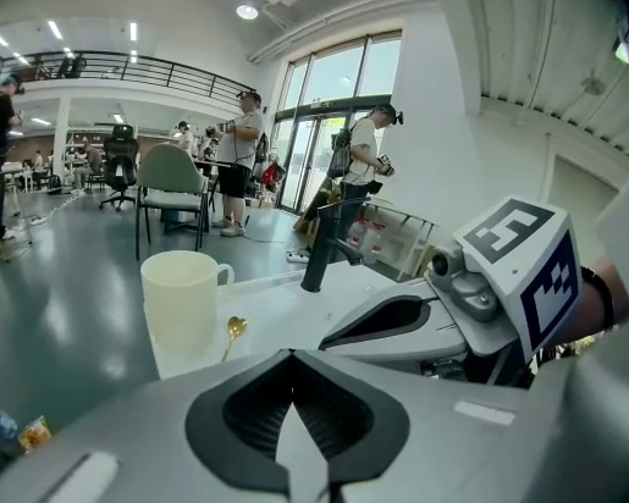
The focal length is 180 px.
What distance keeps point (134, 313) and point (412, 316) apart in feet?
3.500

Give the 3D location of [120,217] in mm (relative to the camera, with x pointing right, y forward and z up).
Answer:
(-2314, 1491, 447)

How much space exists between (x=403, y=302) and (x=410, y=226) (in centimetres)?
243.7

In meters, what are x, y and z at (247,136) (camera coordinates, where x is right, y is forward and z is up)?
(-0.677, 1.695, 1.240)

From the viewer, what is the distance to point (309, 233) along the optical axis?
2.901m

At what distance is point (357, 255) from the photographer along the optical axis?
0.302 metres

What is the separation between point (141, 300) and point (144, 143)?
7.180 metres

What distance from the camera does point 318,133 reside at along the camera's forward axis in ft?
12.320

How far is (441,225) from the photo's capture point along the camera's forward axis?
2.223m

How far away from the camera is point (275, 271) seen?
149.5 centimetres

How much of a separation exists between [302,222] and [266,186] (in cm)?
192.2

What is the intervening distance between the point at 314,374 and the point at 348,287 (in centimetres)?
39.6

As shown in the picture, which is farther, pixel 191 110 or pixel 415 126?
pixel 191 110

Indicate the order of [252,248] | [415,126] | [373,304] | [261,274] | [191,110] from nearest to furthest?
1. [373,304]
2. [261,274]
3. [252,248]
4. [415,126]
5. [191,110]

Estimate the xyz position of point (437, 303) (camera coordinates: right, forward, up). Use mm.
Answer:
(96, 128, -39)

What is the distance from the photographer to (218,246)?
1598mm

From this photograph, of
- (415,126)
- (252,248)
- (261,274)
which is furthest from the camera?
(415,126)

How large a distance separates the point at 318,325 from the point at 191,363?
0.208m

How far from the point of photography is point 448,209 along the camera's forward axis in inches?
84.41

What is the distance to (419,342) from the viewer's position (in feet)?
0.343

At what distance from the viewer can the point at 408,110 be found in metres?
2.249

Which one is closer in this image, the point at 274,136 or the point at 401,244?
the point at 401,244

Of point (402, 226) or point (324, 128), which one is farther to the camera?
point (324, 128)
